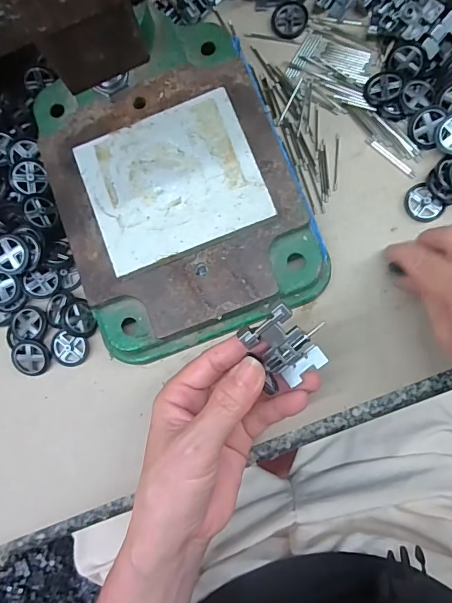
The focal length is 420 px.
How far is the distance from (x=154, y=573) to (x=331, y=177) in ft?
0.919

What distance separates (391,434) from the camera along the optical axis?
0.447m

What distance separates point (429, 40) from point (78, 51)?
262mm

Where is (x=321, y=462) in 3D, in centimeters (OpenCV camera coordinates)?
(10.7, 17.9, 46.7)

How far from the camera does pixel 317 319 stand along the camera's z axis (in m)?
0.297

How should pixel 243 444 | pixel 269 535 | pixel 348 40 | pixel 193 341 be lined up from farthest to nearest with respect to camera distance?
pixel 269 535
pixel 348 40
pixel 193 341
pixel 243 444

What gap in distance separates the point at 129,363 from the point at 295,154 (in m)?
0.197

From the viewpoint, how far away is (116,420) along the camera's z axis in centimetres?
30.4

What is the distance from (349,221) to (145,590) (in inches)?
10.57

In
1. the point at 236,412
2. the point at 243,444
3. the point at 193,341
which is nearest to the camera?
the point at 236,412

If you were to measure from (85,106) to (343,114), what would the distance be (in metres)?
0.187

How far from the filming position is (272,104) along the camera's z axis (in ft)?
1.058

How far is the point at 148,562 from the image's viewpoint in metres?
0.229

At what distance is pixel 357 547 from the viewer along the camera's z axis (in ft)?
1.164

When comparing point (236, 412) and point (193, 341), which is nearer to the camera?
point (236, 412)

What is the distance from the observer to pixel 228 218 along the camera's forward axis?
0.852ft

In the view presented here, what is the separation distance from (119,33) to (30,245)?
19.2cm

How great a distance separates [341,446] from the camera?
0.469 m

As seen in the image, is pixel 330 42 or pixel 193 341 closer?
pixel 193 341

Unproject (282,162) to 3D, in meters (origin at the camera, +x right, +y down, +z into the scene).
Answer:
(0.036, -0.090, 0.273)

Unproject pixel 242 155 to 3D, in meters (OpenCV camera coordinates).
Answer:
(0.010, -0.092, 0.264)

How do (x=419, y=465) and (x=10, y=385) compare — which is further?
(x=419, y=465)

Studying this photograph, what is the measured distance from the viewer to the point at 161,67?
0.294 m
